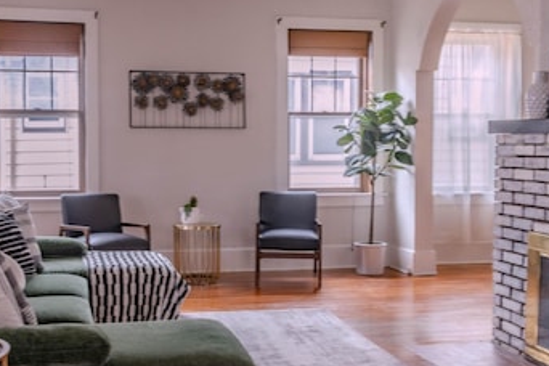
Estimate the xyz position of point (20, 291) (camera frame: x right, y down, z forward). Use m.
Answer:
(-1.06, 0.45, 3.18)

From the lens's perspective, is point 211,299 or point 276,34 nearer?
point 211,299

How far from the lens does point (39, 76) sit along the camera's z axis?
22.4ft

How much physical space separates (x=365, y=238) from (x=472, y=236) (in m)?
1.11

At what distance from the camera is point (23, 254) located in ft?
14.6

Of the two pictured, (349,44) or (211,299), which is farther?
(349,44)

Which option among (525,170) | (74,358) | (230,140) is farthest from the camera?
(230,140)

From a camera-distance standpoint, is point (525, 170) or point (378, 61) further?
point (378, 61)

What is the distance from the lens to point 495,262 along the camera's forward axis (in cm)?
491

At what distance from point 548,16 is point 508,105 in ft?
10.9

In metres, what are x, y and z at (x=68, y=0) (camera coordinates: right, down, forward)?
(-1.82, -1.60, 6.76)

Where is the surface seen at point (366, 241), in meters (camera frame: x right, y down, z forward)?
(0.89, 0.57, 7.59)

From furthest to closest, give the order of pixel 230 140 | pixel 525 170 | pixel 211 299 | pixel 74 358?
pixel 230 140 → pixel 211 299 → pixel 525 170 → pixel 74 358

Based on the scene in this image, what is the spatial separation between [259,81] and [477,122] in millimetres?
2216

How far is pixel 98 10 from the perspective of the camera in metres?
6.83

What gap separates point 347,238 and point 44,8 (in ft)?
11.6

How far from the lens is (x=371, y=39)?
7.56 metres

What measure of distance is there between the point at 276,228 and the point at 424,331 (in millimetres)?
2081

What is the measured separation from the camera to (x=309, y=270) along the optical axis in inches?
291

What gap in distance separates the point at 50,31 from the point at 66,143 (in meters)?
1.00

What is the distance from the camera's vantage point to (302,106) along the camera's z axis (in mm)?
7492

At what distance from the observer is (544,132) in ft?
14.2

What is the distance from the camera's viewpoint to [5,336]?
8.72ft
